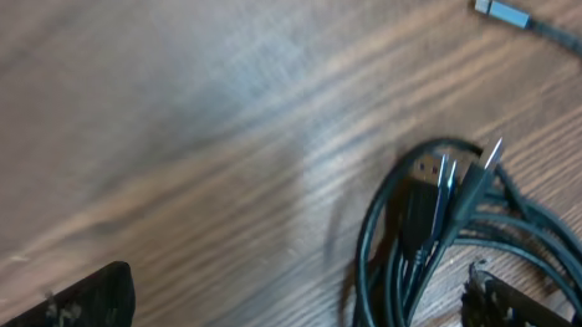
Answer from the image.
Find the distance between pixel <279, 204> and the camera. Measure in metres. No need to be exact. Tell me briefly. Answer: Looks like 0.19 meters.
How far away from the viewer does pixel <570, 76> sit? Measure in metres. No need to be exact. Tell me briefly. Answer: I'd estimate 0.20 meters.
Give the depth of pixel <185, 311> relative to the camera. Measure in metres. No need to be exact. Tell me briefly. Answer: Approximately 0.19 meters.
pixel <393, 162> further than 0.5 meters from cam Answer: nope
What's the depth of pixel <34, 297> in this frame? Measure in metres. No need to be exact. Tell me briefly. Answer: Looks like 0.18 meters.
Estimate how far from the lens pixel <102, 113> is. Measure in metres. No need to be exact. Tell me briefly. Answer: Depth: 0.18 meters.
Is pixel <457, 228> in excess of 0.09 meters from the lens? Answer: yep
